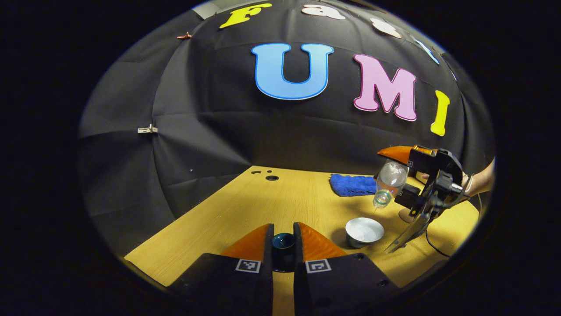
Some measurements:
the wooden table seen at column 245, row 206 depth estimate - 355 mm
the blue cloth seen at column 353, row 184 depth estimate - 443 mm
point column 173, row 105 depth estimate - 452 mm
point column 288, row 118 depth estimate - 536 mm
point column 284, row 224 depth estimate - 292 mm
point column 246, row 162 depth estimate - 682 mm
